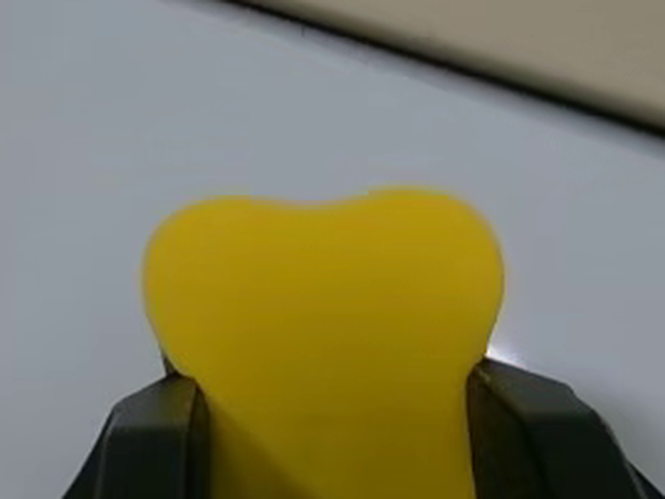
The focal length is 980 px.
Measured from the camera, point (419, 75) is 16.3 centimeters away.
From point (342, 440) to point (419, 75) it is 8.5 centimeters.
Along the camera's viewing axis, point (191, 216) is 10.3 centimeters out.
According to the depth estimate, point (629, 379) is 13.2 centimeters from the camera.
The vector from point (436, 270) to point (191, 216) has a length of 2.6 centimeters.
